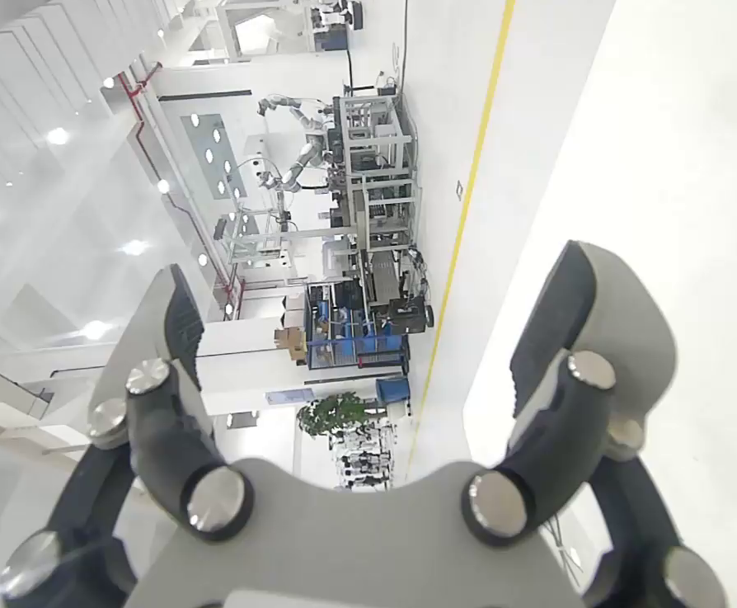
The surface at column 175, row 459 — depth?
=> roughly 0.07 m
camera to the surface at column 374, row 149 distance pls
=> roughly 3.92 m
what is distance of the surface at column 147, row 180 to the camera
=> roughly 4.86 m
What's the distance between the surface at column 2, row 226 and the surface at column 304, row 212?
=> roughly 3.20 m
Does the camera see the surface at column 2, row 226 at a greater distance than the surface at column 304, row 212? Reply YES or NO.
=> NO
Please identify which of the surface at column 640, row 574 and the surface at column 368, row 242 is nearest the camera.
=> the surface at column 640, row 574
